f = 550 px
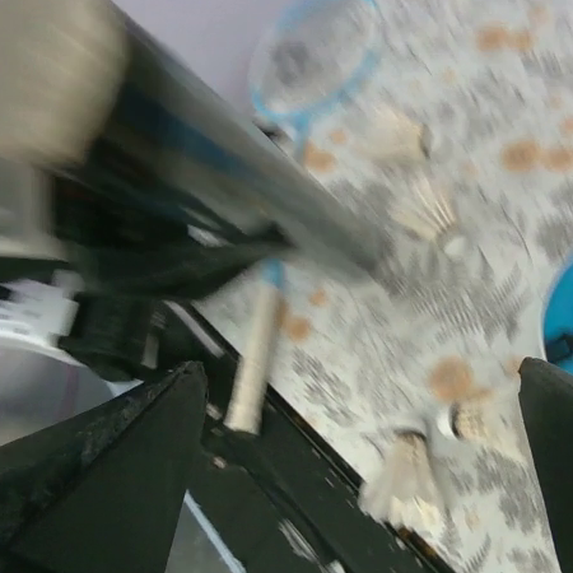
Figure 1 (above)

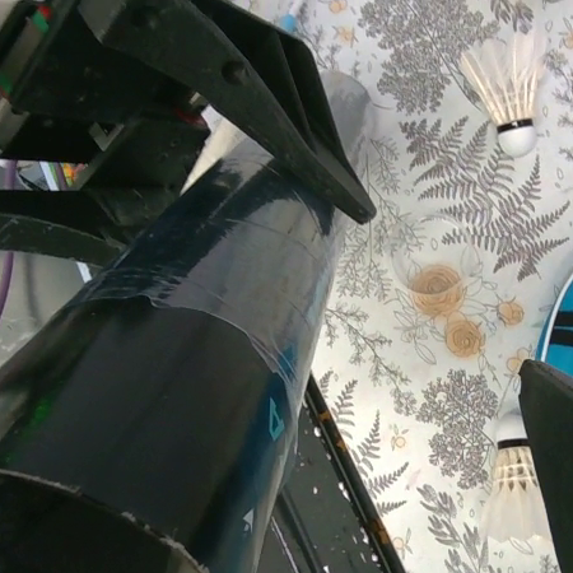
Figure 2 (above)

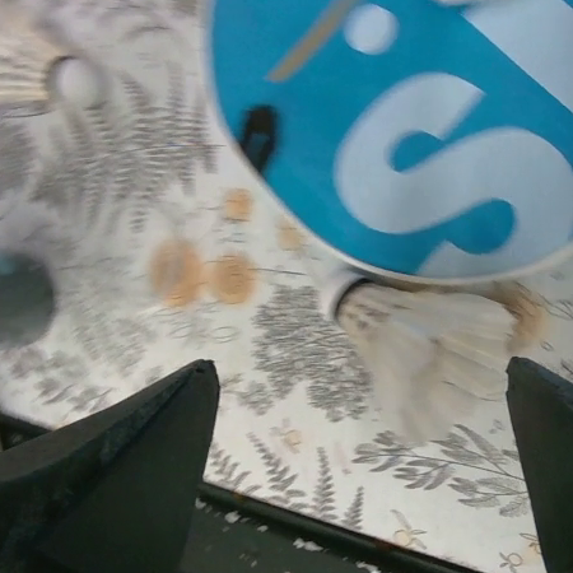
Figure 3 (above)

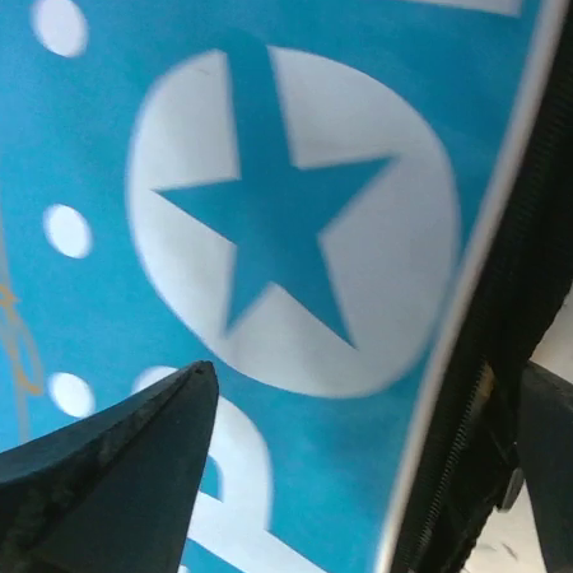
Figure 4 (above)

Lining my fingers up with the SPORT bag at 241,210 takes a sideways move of 34 mm to the left.
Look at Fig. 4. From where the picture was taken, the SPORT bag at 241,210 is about 154 mm away.
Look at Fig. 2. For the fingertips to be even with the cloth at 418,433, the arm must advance 107 mm.
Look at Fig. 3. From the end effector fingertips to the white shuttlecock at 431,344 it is 75 mm.
